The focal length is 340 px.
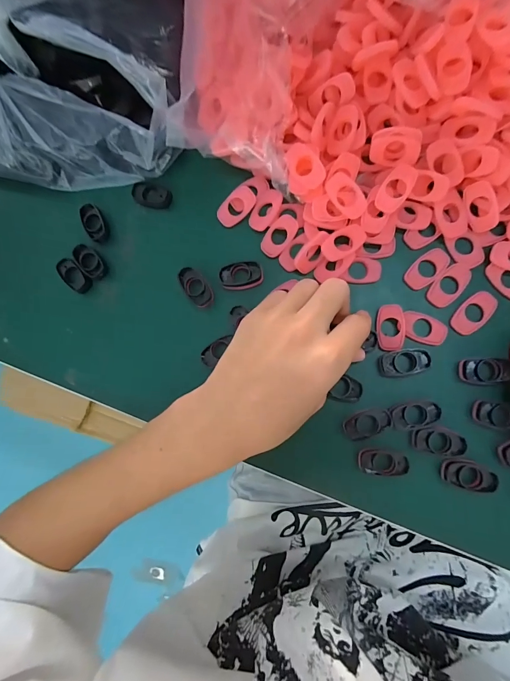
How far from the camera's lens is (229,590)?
32.2cm

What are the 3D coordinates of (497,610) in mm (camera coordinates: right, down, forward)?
(231, 257, 321)

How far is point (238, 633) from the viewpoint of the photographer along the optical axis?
27.2 cm

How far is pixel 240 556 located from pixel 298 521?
0.067 m

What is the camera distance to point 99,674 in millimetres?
210

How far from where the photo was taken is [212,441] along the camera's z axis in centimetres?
19.3

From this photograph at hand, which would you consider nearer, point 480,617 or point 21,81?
point 21,81

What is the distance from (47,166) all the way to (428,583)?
0.505m

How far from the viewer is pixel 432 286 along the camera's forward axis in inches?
9.45

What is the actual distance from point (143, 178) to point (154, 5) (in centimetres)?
13.9

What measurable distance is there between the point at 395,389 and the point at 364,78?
22.0cm

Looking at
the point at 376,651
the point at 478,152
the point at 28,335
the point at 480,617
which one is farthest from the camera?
the point at 480,617

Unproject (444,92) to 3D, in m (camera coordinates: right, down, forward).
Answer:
(0.126, -0.165, 0.224)

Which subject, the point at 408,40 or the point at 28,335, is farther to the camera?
the point at 28,335

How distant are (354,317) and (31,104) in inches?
10.86

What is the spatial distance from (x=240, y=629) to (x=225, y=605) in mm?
46

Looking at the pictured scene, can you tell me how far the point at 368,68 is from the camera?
9.24 inches

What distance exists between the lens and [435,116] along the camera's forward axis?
230 millimetres

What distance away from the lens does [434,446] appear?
236 mm

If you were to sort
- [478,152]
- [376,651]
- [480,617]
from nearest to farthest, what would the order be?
[478,152], [376,651], [480,617]

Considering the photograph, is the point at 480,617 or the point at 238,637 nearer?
the point at 238,637

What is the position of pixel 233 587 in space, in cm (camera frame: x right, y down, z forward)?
(-2.1, 23.6, 32.2)

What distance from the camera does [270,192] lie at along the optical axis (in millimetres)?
256
